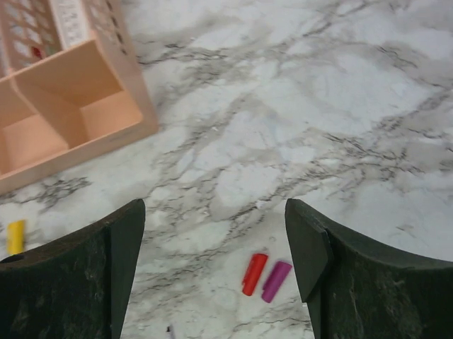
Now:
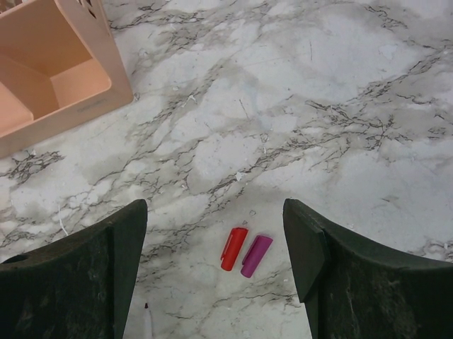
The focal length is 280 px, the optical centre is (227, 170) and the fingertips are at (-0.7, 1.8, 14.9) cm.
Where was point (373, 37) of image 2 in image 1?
[385, 76]
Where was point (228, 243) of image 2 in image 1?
[248, 268]
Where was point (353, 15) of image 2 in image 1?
[366, 55]
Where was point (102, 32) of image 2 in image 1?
[131, 67]
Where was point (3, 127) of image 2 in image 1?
[38, 154]
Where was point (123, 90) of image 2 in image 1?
[150, 120]
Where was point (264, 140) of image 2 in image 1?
[283, 170]
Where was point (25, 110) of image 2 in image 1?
[60, 139]
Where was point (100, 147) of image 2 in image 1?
[126, 174]
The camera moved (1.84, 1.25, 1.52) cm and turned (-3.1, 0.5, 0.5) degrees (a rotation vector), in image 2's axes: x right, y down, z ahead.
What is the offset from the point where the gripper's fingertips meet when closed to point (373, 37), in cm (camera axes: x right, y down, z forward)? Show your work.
Match in image 1: (385, 76)
Lens distortion: small
With the camera's turn undone = (385, 76) rotated by (3.1, -0.5, -0.5) degrees = (384, 58)
Disparity in y = 58 − 37 = 21 px
Pixels from centre = 58 − 170 = -112 px
Depth = (focal length × move down − pixels from centre × move ahead) / disparity = (280 × 1.25 − (-112) × 1.52) / 21 = (350 − (-170.24)) / 21 = 520.24 / 21 = 24.8 cm
Right of the camera ≈ 13.1 cm
Down from the camera ≈ -12.0 cm
Offset = (right, down, depth) − fingertips = (13.1, -12.0, 24.8) − (-0.7, 1.8, 14.9) = (13.8, -13.8, 9.9) cm
Would closing now pinch that exact spot? no
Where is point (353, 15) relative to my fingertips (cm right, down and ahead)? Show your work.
Match in image 1: (366, 55)
Lens distortion: small
With the camera's turn undone = (366, 55) rotated by (3.1, -0.5, -0.5) degrees = (365, 36)
Disparity in y = 36 − 15 = 21 px
Pixels from centre = 36 − 170 = -134 px
Depth = (focal length × move down − pixels from centre × move ahead) / disparity = (280 × 1.25 − (-134) × 1.52) / 21 = (350 − (-203.68)) / 21 = 553.68 / 21 = 26.4 cm
Right of the camera ≈ 12.0 cm
Down from the camera ≈ -14.9 cm
Offset = (right, down, depth) − fingertips = (12.0, -14.9, 26.4) − (-0.7, 1.8, 14.9) = (12.7, -16.7, 11.5) cm
Would closing now pinch that exact spot? no
